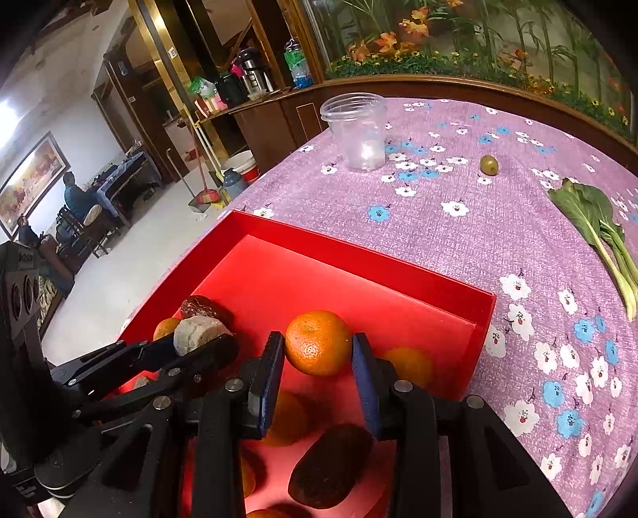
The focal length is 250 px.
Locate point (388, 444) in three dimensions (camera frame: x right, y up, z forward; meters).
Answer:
(0.039, -0.090, 0.103)

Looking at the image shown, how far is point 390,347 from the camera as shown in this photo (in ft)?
0.453

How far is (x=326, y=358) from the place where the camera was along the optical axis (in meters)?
0.105

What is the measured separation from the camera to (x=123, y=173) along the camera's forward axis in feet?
7.639

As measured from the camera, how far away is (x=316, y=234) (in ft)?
0.558

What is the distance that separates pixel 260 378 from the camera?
8.2 cm

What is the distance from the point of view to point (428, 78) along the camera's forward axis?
71.6 centimetres

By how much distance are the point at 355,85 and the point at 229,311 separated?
4.098 feet

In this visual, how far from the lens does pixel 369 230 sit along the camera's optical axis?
0.206 meters

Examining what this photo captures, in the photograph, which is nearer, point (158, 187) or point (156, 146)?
point (156, 146)

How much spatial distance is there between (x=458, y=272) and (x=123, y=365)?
0.237 metres

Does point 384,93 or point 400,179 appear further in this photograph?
point 384,93

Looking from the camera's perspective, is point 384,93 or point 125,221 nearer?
point 384,93

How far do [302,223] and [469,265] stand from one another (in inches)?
6.22

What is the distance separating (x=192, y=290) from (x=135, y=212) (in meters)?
3.823

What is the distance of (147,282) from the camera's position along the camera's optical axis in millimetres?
1635

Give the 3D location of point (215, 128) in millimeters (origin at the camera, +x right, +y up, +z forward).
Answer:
(-795, 1165, 1571)

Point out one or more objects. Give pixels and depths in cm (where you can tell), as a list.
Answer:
- wrinkled red date (203, 307): 17.3 cm
- red box (359, 255): 15.6 cm
- dark date (327, 466): 8.5 cm
- clear plastic cup (359, 132)
- orange (316, 342): 10.6 cm
- pale grey-beige cylindrical chunk (197, 332): 13.1 cm
